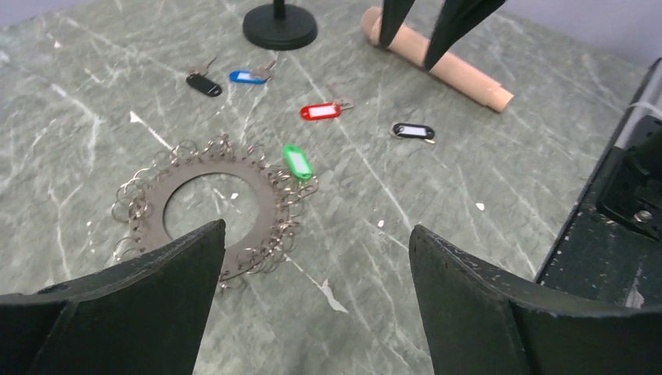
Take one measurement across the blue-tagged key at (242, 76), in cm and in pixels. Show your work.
Actual span ≈ 4.2 cm
Endpoints: (229, 75), (262, 78)
Apparent span = sqrt((262 - 229)^2 + (78 - 75)^2) = 33 px
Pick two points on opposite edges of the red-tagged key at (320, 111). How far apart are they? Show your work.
Actual span ≈ 4.8 cm
Endpoints: (301, 114), (341, 108)
Apparent span = sqrt((341 - 301)^2 + (114 - 108)^2) = 40 px
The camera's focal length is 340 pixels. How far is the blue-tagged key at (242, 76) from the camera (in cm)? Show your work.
Depth = focal length * actual span / apparent span = 340 * 4.2 / 33 = 43.3 cm
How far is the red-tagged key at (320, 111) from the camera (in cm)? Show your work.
Depth = focal length * actual span / apparent span = 340 * 4.8 / 40 = 40.8 cm
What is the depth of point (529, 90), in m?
0.462
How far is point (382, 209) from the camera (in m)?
0.329
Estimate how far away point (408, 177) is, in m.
0.355
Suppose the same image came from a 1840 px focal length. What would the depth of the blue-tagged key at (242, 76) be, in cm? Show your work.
Depth = focal length * actual span / apparent span = 1840 * 4.2 / 33 = 234.2 cm
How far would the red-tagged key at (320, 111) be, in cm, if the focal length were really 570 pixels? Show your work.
Depth = focal length * actual span / apparent span = 570 * 4.8 / 40 = 68.4 cm
